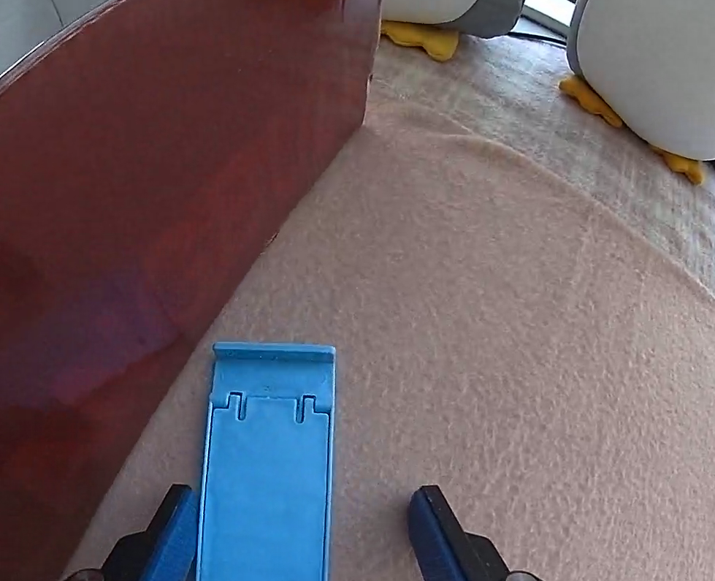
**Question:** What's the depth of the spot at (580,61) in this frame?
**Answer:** Measured from the camera, the spot at (580,61) is 218 mm away.

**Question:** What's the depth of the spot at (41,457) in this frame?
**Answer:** Measured from the camera, the spot at (41,457) is 72 mm away.

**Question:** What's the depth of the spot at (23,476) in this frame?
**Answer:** Measured from the camera, the spot at (23,476) is 67 mm away.

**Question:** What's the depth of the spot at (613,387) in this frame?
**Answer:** Measured from the camera, the spot at (613,387) is 143 mm away.

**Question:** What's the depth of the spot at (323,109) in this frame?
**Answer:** Measured from the camera, the spot at (323,109) is 140 mm away.

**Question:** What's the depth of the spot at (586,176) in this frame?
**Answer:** Measured from the camera, the spot at (586,176) is 198 mm away.

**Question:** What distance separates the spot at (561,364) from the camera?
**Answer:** As far as I can tell, the spot at (561,364) is 144 mm from the camera.

